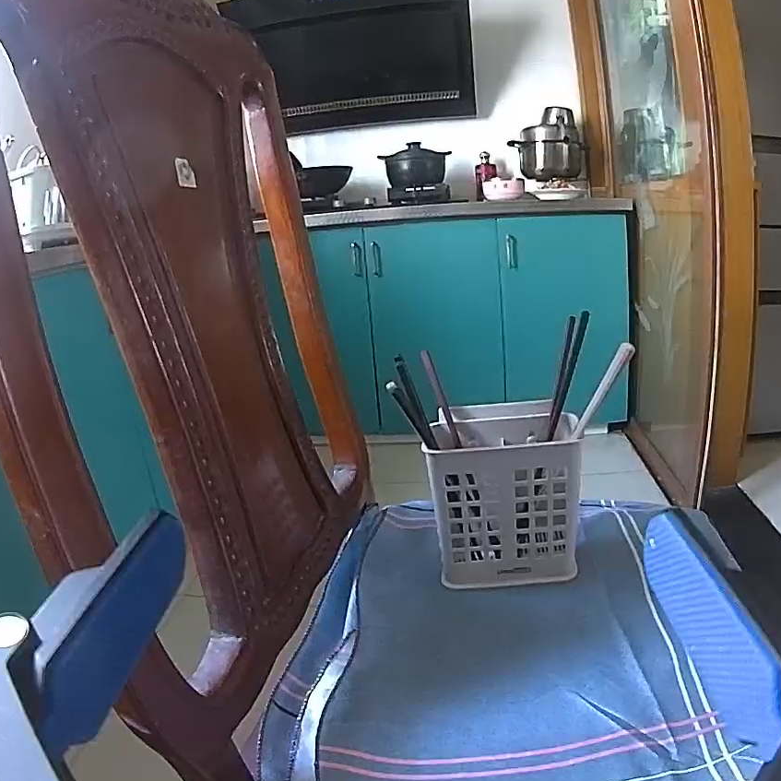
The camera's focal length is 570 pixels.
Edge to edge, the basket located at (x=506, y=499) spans 134mm.
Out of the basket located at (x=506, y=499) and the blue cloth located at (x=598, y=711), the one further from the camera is the basket.
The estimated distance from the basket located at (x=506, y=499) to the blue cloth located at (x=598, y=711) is 210mm.
